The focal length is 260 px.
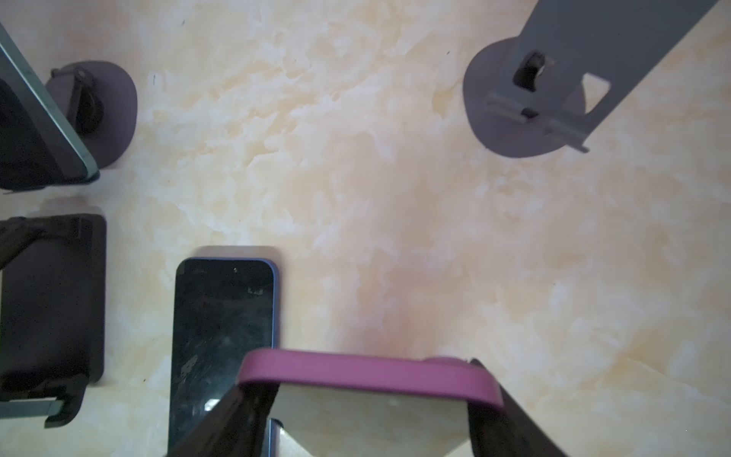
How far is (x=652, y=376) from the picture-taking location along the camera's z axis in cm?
16.5

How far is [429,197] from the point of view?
18.1cm

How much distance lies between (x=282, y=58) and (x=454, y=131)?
5.50 inches

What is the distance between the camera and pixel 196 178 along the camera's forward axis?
0.19m

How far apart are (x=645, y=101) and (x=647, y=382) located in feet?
0.58

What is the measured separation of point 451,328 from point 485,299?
0.096 ft

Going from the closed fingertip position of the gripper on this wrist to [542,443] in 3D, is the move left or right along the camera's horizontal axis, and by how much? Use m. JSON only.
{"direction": "right", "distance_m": 0.044}

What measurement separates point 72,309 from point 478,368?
0.27m

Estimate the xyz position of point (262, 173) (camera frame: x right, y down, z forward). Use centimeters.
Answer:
(-7.5, -3.9, 18.9)

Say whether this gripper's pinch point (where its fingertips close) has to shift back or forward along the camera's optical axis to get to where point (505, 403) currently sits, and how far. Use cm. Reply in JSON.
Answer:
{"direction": "back", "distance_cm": 2.3}

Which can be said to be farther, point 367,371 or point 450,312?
point 450,312

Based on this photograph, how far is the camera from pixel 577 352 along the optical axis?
0.552 feet

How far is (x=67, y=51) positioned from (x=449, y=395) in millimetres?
342

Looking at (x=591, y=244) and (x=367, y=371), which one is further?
(x=591, y=244)

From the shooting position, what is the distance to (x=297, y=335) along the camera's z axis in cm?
17.9

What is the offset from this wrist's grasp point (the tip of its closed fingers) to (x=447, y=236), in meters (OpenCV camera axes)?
(0.060, -0.045, 0.084)

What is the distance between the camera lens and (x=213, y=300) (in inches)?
6.85

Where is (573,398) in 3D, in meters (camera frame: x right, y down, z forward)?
(0.137, 0.103, 0.166)

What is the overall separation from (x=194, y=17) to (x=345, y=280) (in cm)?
22.7

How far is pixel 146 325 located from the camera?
0.19m

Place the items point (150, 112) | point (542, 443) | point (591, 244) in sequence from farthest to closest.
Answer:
point (150, 112)
point (591, 244)
point (542, 443)

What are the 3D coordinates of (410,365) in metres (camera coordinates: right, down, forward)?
(0.012, 0.032, 0.064)

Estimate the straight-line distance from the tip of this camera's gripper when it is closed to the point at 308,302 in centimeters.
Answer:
9.3

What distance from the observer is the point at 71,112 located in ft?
0.60

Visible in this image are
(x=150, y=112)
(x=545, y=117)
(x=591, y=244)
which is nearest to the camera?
(x=545, y=117)

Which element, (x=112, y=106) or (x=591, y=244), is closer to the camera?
(x=591, y=244)

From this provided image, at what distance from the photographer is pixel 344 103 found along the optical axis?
190 millimetres
